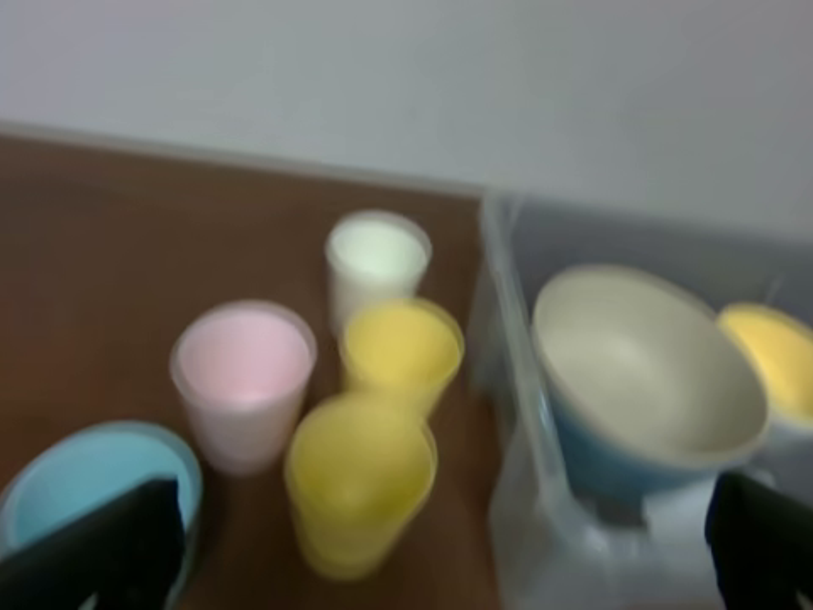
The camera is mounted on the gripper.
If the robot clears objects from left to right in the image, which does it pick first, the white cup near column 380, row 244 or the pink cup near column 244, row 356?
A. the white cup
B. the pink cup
B. the pink cup
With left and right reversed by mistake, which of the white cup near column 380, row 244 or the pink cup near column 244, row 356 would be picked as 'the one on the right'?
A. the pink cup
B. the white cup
A. the pink cup
